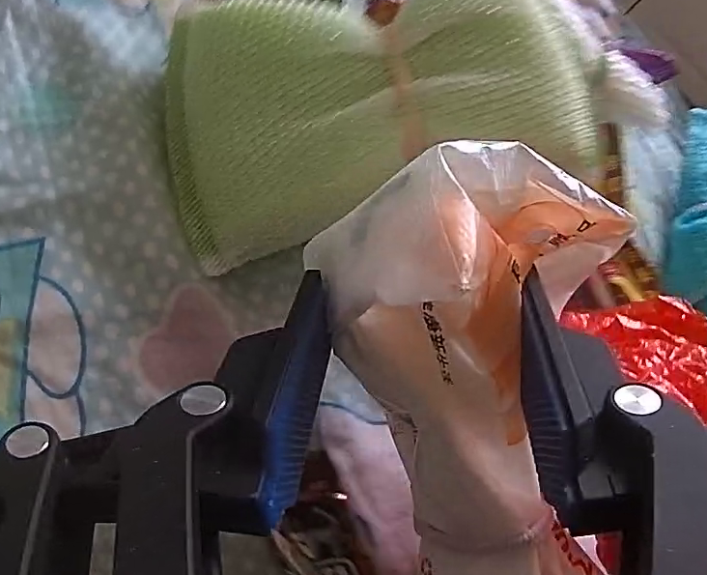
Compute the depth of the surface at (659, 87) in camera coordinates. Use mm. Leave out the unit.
353
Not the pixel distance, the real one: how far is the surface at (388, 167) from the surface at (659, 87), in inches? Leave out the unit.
11.6
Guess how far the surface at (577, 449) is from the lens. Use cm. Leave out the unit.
7.7
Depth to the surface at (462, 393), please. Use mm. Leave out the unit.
114
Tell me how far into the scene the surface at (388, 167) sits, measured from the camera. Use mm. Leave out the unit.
161
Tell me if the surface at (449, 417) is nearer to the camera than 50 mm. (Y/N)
N.
